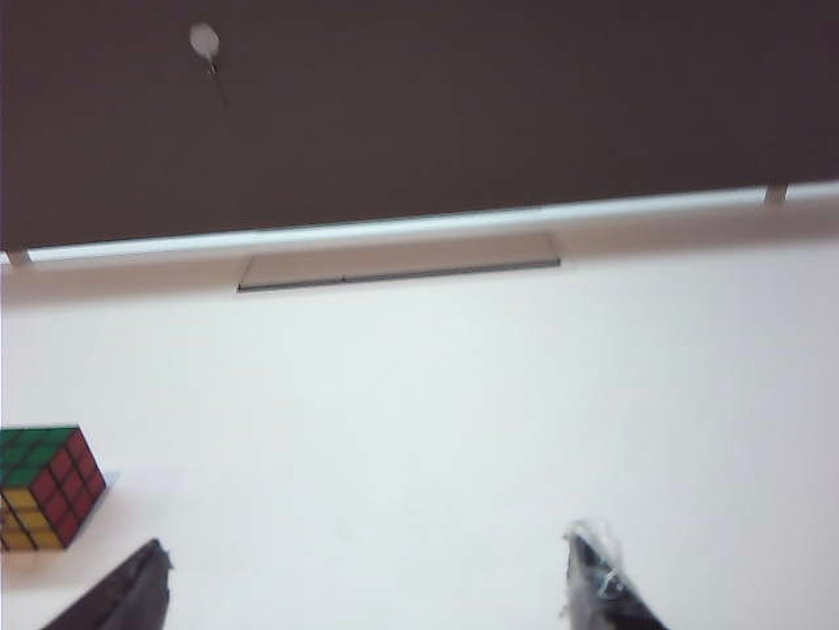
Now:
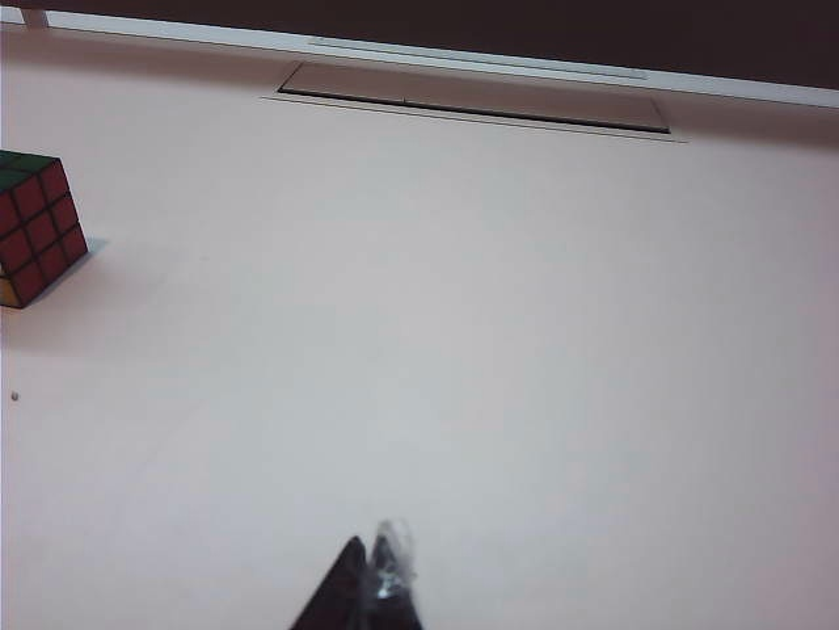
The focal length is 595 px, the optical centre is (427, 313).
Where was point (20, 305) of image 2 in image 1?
[63, 546]
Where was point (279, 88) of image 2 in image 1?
[238, 287]
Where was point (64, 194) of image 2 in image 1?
[84, 450]
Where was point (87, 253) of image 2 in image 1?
[106, 488]
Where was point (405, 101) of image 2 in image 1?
[344, 278]
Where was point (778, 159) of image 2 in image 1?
[650, 272]
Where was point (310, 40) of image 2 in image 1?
[254, 233]
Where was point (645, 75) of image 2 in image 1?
[539, 211]
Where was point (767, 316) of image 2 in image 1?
[643, 429]
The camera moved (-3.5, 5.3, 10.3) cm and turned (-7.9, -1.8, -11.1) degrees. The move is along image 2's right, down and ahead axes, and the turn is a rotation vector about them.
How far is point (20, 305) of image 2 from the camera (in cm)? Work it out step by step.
Same point in image 1: (63, 546)
Lens distortion: small
Corrected for the turn = (63, 546) rotated by (7.9, 1.8, 11.1) degrees = (72, 385)
Parallax in y = 385 − 305 = 80 px
Pixels from centre = 385 − 313 = 72 px
Depth = (focal length × move down − pixels from centre × move ahead) / parallax = (595 × 5.3 − 72 × 10.3) / 80 = (3153.5 − 741.6) / 80 = 2411.9 / 80 = 30.1 cm
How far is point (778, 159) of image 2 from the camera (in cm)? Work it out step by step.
Same point in image 1: (650, 272)
Lens distortion: small
Corrected for the turn = (650, 272) rotated by (7.9, 1.8, 11.1) degrees = (687, 235)
Parallax in x = 687 − 778 = -91 px
Pixels from centre = 687 − 427 = 260 px
Depth = (focal length × move right − pixels from centre × move ahead) / parallax = (595 × (-3.5) − 260 × 10.3) / (-91) = (-2082.5 − 2678) / (-91) = -4760.5 / (-91) = 52.3 cm
